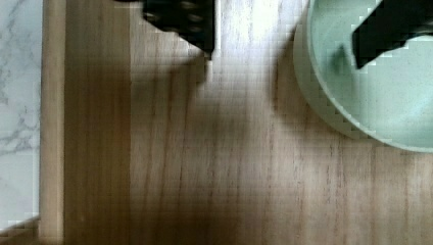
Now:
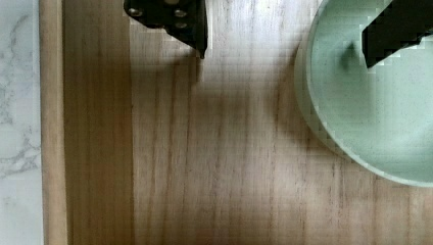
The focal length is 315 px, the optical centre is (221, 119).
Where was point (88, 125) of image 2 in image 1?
[88, 82]
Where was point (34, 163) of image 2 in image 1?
[28, 144]
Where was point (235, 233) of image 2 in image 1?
[232, 212]
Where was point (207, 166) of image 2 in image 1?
[205, 144]
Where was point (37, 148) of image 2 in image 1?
[32, 128]
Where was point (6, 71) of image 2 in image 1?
[4, 52]
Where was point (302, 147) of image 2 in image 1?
[300, 126]
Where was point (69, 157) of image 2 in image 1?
[70, 106]
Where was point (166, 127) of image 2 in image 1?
[165, 104]
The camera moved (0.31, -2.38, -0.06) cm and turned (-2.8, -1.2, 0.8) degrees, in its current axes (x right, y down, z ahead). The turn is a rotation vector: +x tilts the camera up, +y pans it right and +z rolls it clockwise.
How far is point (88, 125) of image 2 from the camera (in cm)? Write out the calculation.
Match in image 1: (88, 82)
Lens distortion: small
Without the rotation = (88, 82) rotated by (2.8, 1.2, -0.8) degrees = (94, 68)
Shift in y = 68 − 125 = -57 px
Pixels from centre = 68 − 119 = -51 px
Depth = (focal length × move down − pixels from centre × move ahead) / shift = (315 × (-2.38) − (-51) × (-0.06)) / (-57) = (-749.7 − 3.06) / (-57) = -752.76 / (-57) = 13.2 cm
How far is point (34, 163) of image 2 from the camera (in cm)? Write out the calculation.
Match in image 1: (28, 144)
Lens distortion: small
Without the rotation = (28, 144) rotated by (2.8, 1.2, -0.8) degrees = (38, 131)
Shift in y = 131 − 163 = -32 px
Pixels from centre = 131 − 119 = 12 px
Depth = (focal length × move down − pixels from centre × move ahead) / shift = (315 × (-2.38) − 12 × (-0.06)) / (-32) = (-749.7 − (-0.72)) / (-32) = -748.98 / (-32) = 23.4 cm
